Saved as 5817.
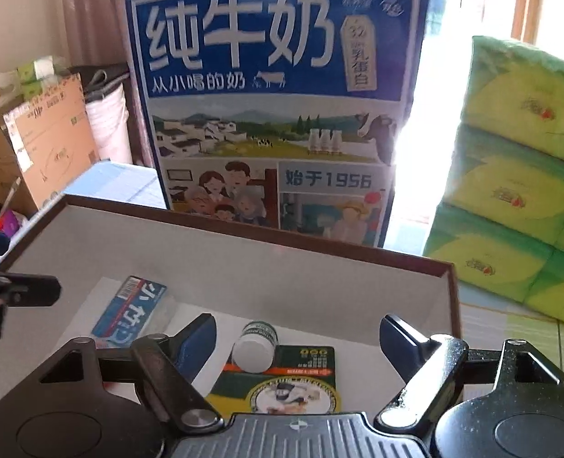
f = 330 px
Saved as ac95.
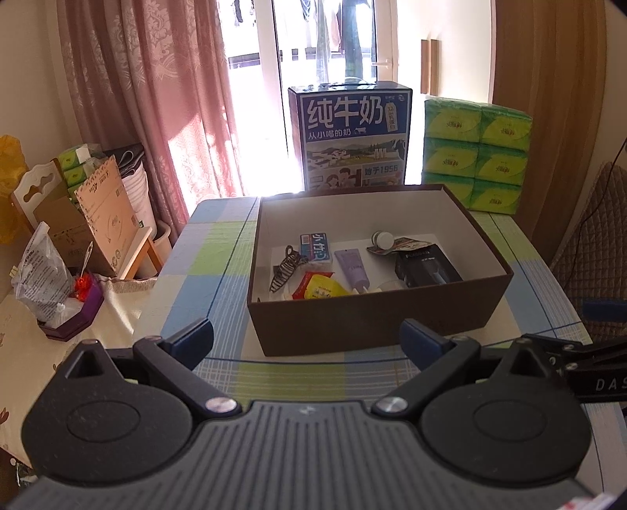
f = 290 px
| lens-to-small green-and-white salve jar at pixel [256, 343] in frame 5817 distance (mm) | 247 |
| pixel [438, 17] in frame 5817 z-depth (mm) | 1254 |
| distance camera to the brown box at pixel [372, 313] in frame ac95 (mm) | 333 |
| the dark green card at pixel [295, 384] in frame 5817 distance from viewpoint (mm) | 231 |
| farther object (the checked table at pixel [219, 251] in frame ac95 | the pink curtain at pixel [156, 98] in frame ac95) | pink curtain |
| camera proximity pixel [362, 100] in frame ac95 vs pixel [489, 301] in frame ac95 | pixel [489, 301] in frame ac95 |
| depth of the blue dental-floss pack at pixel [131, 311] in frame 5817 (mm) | 284 |
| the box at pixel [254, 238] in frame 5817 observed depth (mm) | 241 |
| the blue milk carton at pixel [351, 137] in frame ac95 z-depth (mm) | 513 |
